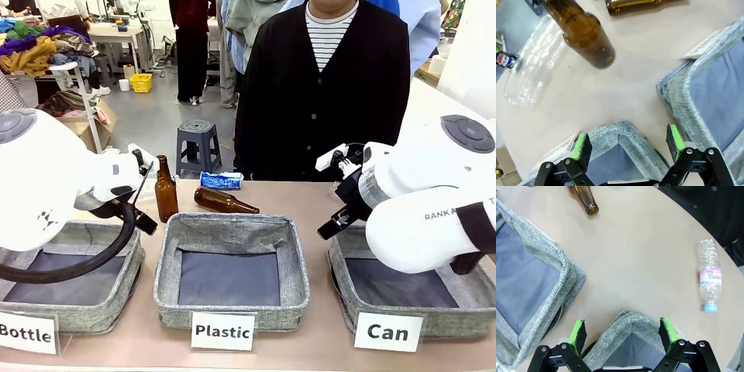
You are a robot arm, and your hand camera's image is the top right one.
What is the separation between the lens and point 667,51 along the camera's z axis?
0.254m

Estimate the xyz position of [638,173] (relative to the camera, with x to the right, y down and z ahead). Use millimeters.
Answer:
(35, 149, 238)

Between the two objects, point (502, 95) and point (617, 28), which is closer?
point (617, 28)

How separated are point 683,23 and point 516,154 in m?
0.531

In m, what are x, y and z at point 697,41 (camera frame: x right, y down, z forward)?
(0.161, -0.111, 0.245)

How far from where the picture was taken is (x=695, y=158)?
3.32 inches

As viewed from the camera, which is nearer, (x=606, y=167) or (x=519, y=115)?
(x=606, y=167)

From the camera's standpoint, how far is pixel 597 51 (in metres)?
0.202

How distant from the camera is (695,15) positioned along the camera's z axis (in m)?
0.251

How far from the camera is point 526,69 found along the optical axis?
307mm

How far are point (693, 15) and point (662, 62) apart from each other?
0.145m

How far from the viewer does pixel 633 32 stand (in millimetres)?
268

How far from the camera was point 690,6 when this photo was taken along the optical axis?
254 millimetres

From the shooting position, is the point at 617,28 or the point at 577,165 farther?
the point at 617,28

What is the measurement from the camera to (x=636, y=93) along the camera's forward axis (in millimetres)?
255

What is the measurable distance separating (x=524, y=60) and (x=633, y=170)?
0.377 metres

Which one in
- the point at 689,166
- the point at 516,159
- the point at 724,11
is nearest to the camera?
the point at 689,166

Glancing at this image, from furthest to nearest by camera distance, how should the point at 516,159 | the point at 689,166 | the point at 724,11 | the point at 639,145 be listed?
the point at 516,159 > the point at 724,11 > the point at 639,145 > the point at 689,166

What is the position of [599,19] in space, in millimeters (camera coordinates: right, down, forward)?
(-46, -172, 285)

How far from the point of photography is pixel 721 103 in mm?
219

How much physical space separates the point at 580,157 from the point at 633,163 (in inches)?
6.66

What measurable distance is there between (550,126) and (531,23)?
74.43 inches

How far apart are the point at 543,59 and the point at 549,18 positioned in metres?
0.124
